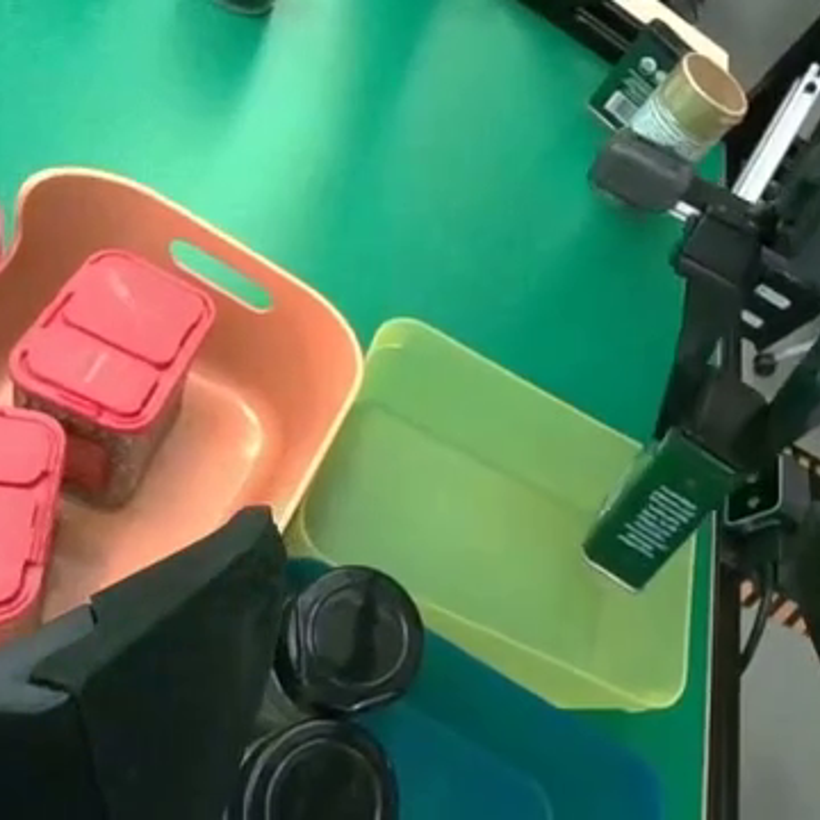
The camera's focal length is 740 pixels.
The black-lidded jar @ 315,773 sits 5.0 in from the gripper's fingertips.
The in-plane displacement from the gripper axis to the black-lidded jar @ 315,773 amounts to 2.1 in left and 4.0 in down.
